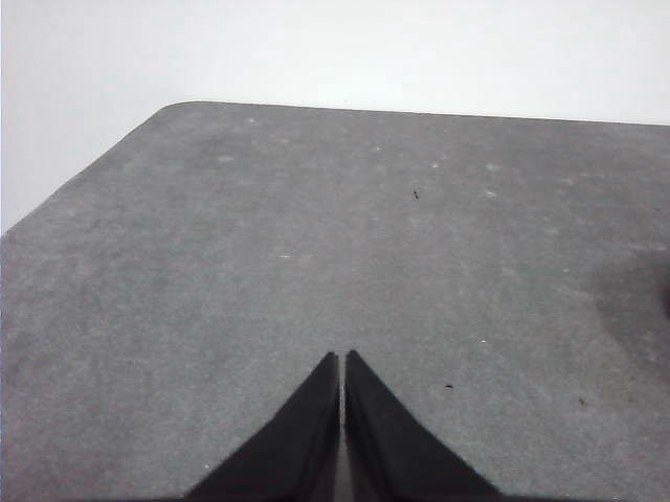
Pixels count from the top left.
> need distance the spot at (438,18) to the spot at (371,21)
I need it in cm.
8.7 cm
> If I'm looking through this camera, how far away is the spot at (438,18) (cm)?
62.4 cm
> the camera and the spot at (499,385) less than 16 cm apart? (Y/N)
N
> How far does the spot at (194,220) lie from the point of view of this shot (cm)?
40.8 cm
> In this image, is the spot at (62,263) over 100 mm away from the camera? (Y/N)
Y
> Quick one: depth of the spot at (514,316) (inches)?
12.6 in
